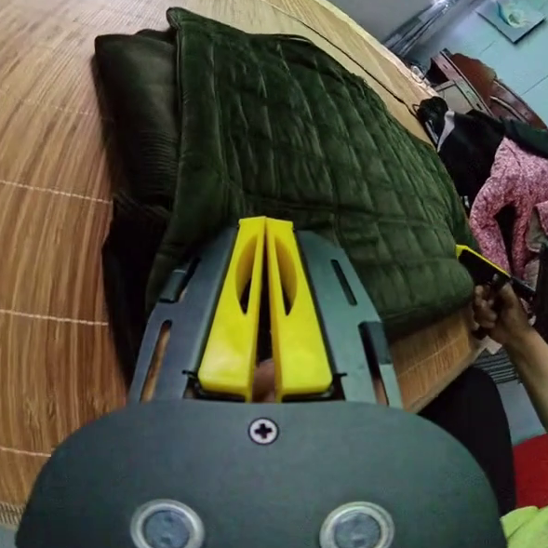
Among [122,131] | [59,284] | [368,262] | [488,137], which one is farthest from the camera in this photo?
[488,137]

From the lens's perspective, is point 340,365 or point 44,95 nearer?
point 340,365

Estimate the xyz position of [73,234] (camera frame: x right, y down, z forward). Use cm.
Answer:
(-9.5, -1.5, 10.2)

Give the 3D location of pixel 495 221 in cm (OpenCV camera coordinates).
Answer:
(62.1, -11.5, 57.5)

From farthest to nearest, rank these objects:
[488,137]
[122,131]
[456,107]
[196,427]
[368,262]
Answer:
[456,107]
[488,137]
[368,262]
[122,131]
[196,427]

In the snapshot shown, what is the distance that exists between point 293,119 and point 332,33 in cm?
63.1

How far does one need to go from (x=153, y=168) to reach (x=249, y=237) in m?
0.059

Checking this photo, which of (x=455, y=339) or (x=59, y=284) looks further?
(x=455, y=339)

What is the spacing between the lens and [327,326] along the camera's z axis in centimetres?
7.9

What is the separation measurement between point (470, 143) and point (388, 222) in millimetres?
752

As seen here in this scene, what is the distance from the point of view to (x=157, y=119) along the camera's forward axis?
11.3 centimetres

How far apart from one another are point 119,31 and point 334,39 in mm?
589

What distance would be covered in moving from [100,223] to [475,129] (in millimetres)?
991

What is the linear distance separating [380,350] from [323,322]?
0.019m

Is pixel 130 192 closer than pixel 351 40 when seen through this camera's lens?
Yes

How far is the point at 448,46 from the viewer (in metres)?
1.314

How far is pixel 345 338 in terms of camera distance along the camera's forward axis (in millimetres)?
77

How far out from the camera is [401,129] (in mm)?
382

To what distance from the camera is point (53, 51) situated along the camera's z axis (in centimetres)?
10.1

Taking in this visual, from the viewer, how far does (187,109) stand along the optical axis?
0.382 ft

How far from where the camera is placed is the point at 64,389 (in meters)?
0.084

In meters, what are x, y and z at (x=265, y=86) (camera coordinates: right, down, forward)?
(-0.006, -0.152, 0.179)

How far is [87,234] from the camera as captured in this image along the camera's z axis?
10.6 cm
